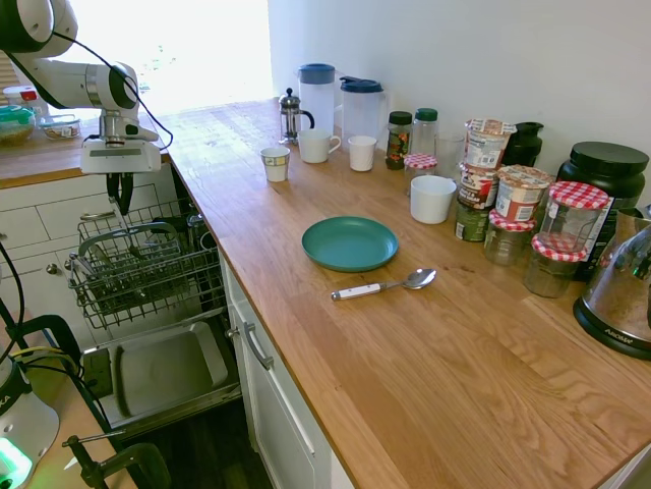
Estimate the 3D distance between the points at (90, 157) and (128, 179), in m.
0.11
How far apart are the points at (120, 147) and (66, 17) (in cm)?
34.4
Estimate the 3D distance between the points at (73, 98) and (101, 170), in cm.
17.5
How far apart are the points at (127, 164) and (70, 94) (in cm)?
17.6
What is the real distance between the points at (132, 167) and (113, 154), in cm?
6.5
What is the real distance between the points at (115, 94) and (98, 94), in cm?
3.3
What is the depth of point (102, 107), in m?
0.86
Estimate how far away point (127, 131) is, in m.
0.91
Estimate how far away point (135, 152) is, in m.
0.93
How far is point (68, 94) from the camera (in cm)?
82.3
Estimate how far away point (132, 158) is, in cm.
92.6
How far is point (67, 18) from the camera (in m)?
0.62
